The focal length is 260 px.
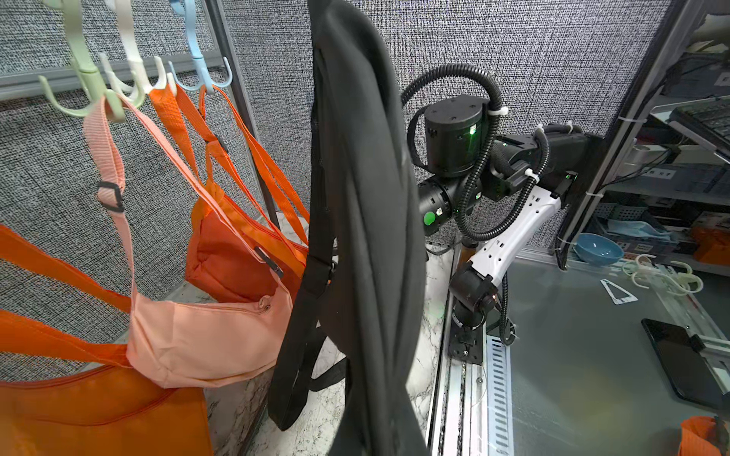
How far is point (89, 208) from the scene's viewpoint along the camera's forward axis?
52.2 centimetres

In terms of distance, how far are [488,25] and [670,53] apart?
1.048 feet

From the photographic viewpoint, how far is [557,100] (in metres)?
0.563

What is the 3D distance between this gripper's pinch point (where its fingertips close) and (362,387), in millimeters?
33

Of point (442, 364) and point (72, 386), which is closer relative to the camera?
point (72, 386)

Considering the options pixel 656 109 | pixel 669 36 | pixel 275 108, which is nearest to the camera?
pixel 669 36

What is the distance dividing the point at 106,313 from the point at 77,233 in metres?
0.181

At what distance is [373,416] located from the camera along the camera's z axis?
0.205 ft

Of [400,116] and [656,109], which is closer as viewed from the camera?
[400,116]

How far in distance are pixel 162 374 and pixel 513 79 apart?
2.639 feet

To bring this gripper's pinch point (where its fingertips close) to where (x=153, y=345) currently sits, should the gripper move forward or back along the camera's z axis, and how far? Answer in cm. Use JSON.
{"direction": "forward", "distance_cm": 22.9}

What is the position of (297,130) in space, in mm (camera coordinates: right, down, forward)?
(-238, -300, 802)

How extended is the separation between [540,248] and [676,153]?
332 millimetres

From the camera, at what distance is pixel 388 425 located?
63mm

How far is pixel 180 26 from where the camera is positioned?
61.6 centimetres

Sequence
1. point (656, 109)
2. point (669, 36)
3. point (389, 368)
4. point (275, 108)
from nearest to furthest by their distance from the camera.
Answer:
point (389, 368)
point (669, 36)
point (656, 109)
point (275, 108)

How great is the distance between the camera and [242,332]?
448 millimetres

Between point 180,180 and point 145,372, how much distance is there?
0.522 m

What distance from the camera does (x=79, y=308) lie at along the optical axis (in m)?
0.529

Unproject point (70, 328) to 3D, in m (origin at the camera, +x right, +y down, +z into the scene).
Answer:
(-0.620, 0.183, 0.521)

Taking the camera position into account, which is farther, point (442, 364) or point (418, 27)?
point (418, 27)

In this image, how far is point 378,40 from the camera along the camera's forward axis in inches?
2.89

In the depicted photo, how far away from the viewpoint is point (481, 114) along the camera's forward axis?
0.809ft

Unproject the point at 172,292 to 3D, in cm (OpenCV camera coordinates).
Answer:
(-52.0, 14.5, 65.9)

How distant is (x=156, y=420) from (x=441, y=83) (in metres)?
0.790

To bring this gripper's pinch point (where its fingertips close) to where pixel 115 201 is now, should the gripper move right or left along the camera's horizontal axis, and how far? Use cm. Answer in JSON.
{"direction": "left", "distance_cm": 28.2}

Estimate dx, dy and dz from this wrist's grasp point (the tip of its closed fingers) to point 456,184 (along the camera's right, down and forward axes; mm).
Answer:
(93, -101, 189)
